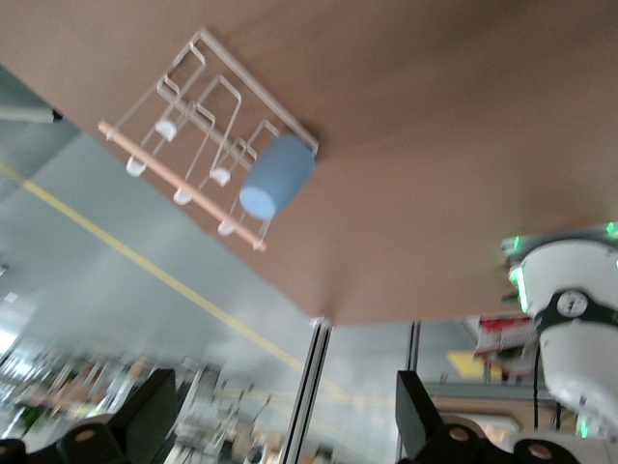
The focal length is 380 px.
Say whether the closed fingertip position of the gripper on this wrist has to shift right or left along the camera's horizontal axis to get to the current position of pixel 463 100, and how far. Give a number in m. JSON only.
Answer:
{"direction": "right", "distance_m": 0.203}

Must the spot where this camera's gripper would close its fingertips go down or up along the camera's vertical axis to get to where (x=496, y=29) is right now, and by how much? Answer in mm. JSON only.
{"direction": "up", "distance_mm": 285}

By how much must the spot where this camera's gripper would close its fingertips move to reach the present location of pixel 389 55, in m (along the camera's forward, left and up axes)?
(0.285, -0.104, 0.280)

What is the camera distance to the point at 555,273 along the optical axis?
597 mm

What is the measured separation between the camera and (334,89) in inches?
19.77

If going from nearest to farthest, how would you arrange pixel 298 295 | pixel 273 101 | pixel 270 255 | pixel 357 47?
pixel 357 47, pixel 273 101, pixel 270 255, pixel 298 295

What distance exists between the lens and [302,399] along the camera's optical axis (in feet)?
3.376

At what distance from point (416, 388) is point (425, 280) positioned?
28.02 inches

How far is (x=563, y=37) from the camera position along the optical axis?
1.284ft

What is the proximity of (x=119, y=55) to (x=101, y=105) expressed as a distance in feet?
0.392

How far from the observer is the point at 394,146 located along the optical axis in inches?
21.77

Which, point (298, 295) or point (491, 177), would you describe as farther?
point (298, 295)

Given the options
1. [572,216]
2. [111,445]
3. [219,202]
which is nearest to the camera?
[111,445]

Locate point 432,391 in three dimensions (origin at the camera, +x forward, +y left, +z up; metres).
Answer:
(1.411, -0.455, -0.587)

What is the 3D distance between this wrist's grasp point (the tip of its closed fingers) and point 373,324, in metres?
0.920

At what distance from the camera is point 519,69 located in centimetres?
42.6

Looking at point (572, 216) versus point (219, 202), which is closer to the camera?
point (572, 216)

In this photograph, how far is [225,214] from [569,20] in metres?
0.439

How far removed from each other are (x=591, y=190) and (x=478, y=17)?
1.023 feet

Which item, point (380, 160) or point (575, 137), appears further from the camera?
point (380, 160)

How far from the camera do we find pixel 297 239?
2.622 ft

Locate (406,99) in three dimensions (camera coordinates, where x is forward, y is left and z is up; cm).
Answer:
(48.8, -12.3, 17.9)

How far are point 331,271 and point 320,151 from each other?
35.5cm

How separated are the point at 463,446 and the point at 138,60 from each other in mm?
608

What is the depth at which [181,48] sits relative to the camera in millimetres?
504

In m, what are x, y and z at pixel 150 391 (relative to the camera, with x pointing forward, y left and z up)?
(0.130, 0.057, -0.054)

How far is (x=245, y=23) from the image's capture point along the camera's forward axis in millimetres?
458
